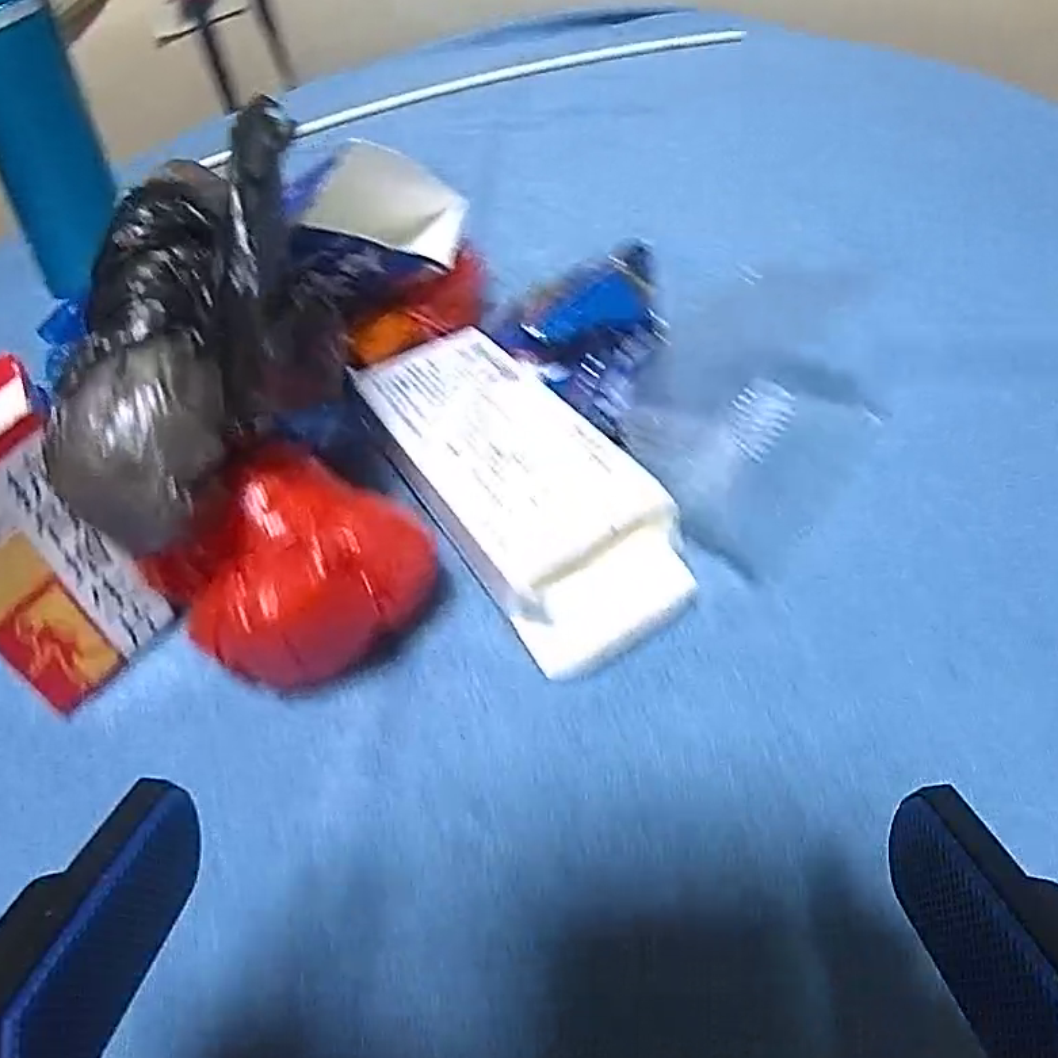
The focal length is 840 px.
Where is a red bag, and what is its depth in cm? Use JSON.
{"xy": [309, 576], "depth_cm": 17.5}
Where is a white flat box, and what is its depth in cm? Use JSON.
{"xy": [537, 481], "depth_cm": 21.3}
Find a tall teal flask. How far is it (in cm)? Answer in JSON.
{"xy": [25, 129], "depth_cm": 33.7}
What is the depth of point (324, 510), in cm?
18.5
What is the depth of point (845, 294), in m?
0.29
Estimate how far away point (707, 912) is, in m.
0.15
